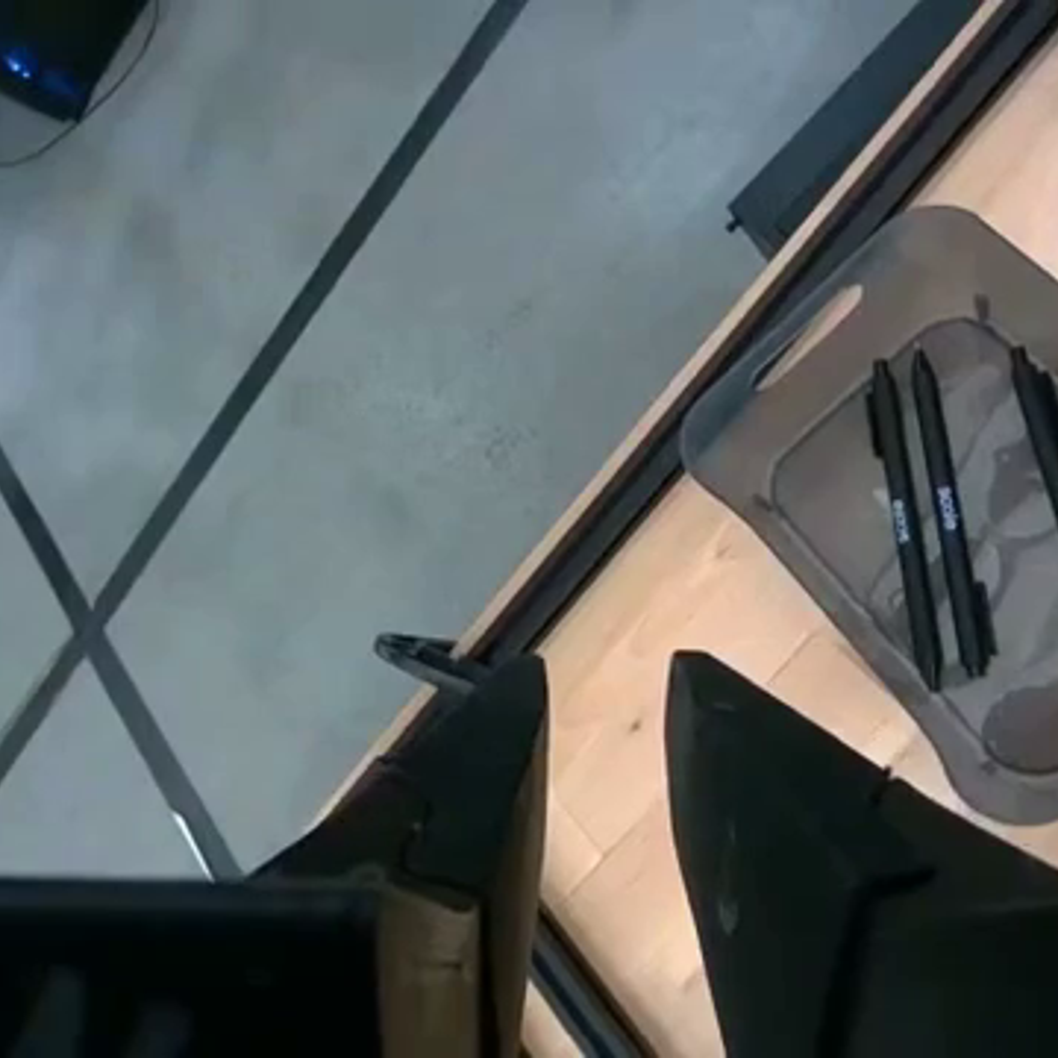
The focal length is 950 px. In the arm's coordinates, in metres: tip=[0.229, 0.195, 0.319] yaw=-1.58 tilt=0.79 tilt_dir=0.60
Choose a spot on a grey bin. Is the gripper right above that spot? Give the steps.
Grey bin: pixel (1027, 530)
Where the gripper would land: (953, 770)
Error right in the image ≈ 0.039 m
Error up in the image ≈ 0.094 m
Image right, in the arm's axes = (cos(yaw), sin(yaw)) = (cos(-1.58), sin(-1.58)) = (-0.009, -1.000)
Image up, in the arm's axes = (-sin(yaw), cos(yaw)) = (1.000, -0.009)
Move = error right * image right + error up * image up = 0.039 * (-0.009, -1.000) + 0.094 * (1.000, -0.009) = (0.094, -0.040) m
Goal = tip + move = (0.229, 0.195) + (0.094, -0.040) = (0.323, 0.155) m
Distance to move = sqrt(0.094^2 + (-0.040)^2) = 0.102 m
Lined up (within 0.02 m)? 0.102 >= 0.02, so no
